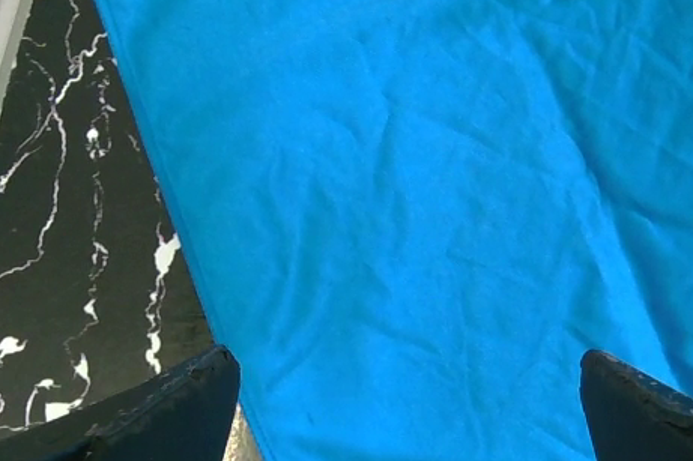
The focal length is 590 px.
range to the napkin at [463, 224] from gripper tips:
23.2cm
